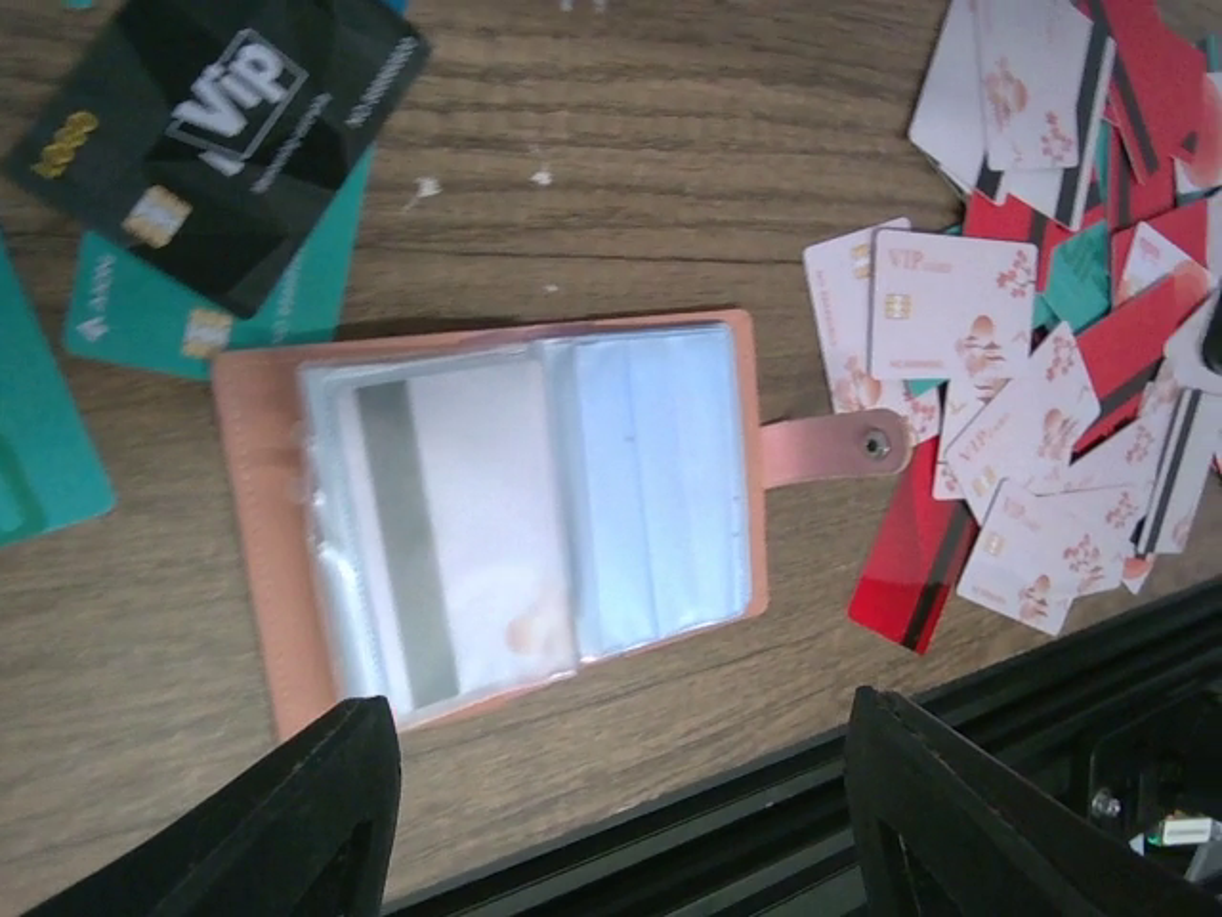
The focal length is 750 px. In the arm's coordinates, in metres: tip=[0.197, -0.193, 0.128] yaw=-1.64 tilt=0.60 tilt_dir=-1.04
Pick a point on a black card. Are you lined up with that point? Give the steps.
Black card: pixel (210, 125)
Going straight down, the gripper lands at: (412, 561)
Error right in the picture ≈ -0.039 m
Error up in the picture ≈ 0.105 m
Picture right, in the arm's axes = (cos(yaw), sin(yaw)) = (cos(-1.64), sin(-1.64)) = (-0.069, -0.998)
Picture up, in the arm's axes = (-sin(yaw), cos(yaw)) = (0.998, -0.069)
Move = error right × picture right + error up × picture up = -0.039 × (-0.069, -0.998) + 0.105 × (0.998, -0.069) = (0.107, 0.032) m
Target = tip + move = (0.197, -0.193) + (0.107, 0.032) = (0.304, -0.161) m
Length of the move = √(0.107² + 0.032²) = 0.112 m
Lined up (within 0.02 m)? 0.112 ≥ 0.02, so no
